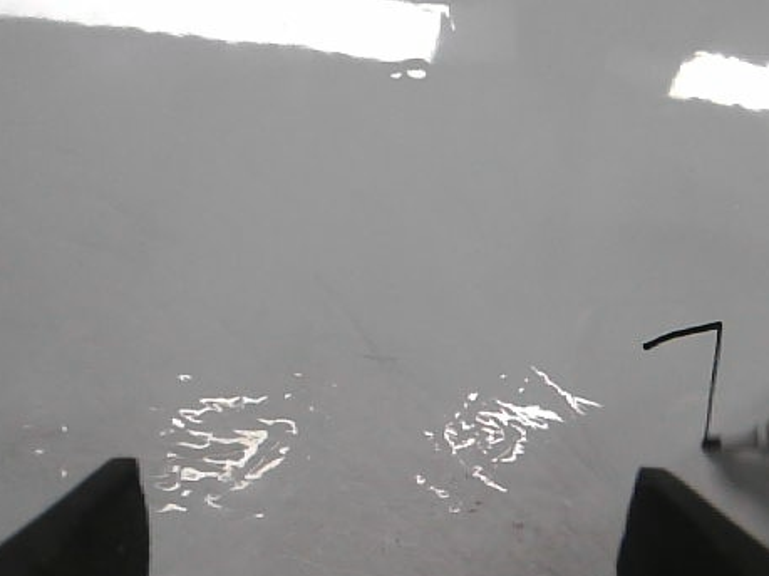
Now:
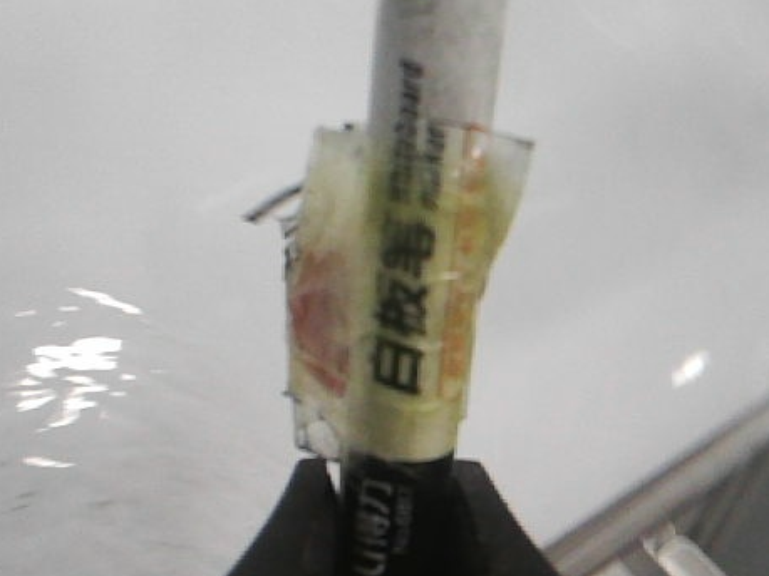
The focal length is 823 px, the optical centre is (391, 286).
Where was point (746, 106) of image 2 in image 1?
out of view
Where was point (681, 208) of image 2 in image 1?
out of view
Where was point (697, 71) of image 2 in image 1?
out of view
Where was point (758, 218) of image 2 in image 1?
out of view
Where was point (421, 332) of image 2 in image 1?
out of view
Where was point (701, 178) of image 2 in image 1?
out of view
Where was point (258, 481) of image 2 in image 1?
hidden
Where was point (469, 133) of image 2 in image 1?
out of view
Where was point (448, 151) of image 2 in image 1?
out of view
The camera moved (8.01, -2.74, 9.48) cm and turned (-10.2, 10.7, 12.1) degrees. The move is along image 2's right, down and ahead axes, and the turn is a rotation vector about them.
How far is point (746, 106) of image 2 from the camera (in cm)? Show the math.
Match in image 1: out of view, so can't triangulate
Depth by eye ≈ 41.6 cm
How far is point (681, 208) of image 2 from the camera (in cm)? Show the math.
Match in image 1: out of view, so can't triangulate
Depth by eye ≈ 37.4 cm
